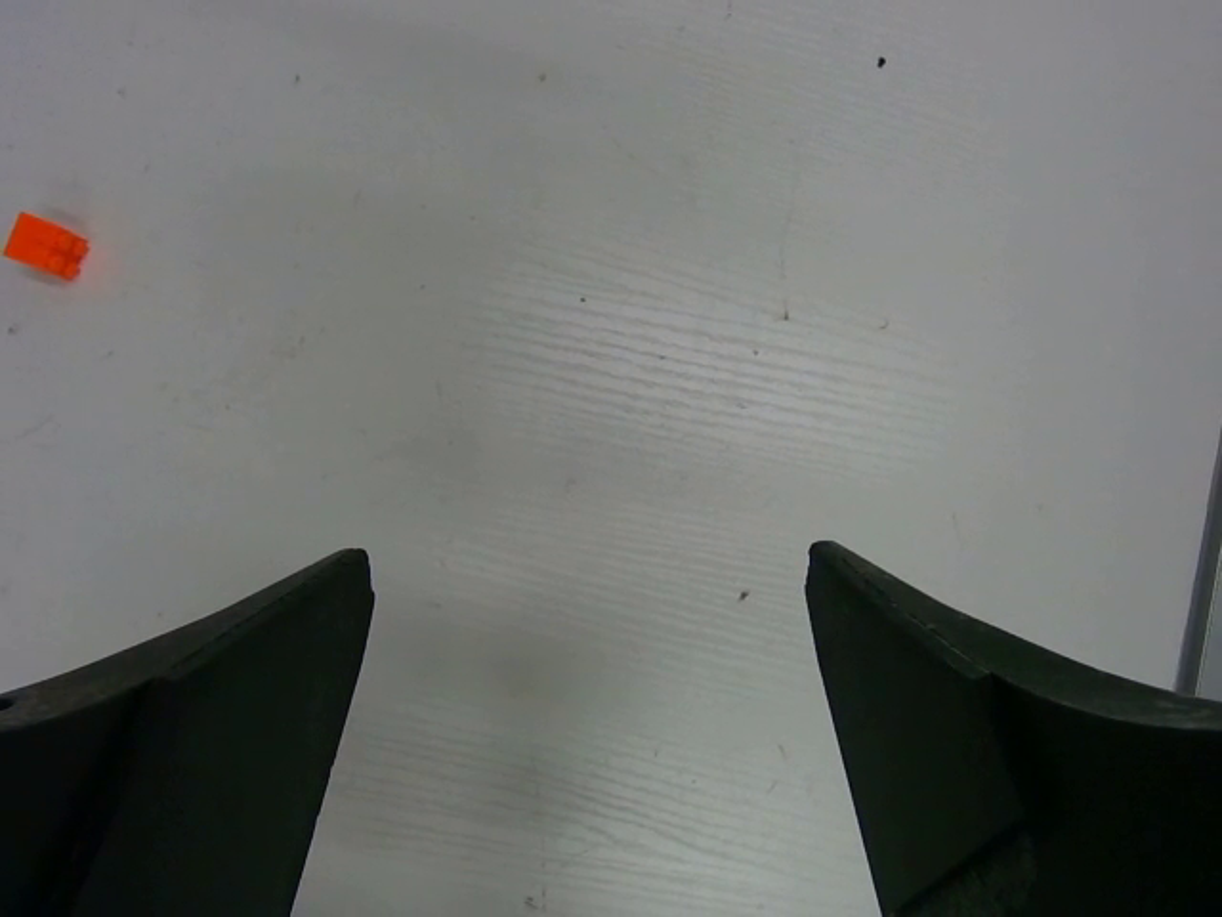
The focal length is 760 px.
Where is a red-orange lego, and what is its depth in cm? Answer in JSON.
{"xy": [41, 243], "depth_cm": 24.4}
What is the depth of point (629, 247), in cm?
27.3
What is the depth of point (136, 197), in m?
0.26
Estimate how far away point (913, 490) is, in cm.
27.9
